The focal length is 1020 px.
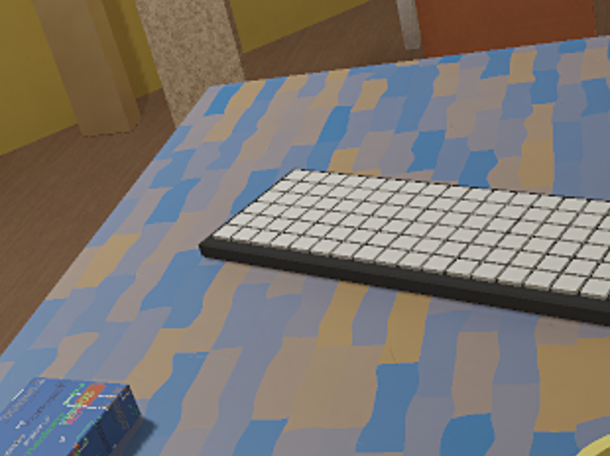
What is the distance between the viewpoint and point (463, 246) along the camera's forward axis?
700mm

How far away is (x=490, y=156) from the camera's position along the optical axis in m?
0.853

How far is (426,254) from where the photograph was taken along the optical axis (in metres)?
0.702

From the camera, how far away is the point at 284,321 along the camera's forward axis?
0.700 m

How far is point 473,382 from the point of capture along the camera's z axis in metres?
0.593
